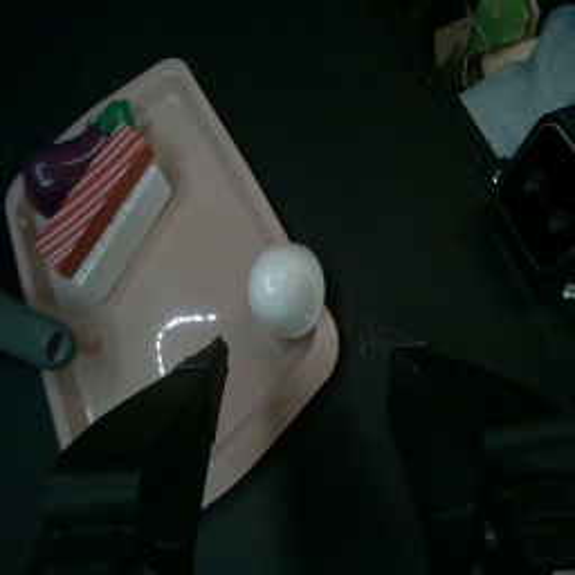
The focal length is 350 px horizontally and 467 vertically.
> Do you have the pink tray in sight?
yes
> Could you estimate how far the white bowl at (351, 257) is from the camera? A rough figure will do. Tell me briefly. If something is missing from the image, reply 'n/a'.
n/a
